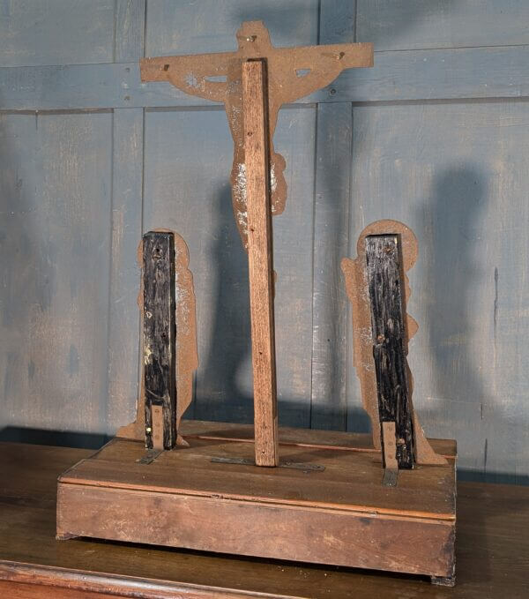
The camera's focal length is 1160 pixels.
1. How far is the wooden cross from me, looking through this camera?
Somewhere near 5.5 feet.
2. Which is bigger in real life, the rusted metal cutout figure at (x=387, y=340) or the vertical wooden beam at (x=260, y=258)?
That's the vertical wooden beam.
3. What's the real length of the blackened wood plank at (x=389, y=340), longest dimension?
It's 1.1 feet long.
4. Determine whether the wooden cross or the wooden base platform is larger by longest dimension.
The wooden cross is the bigger object.
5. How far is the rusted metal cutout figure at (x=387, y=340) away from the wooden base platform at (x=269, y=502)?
About 0.9 feet, straight-line.
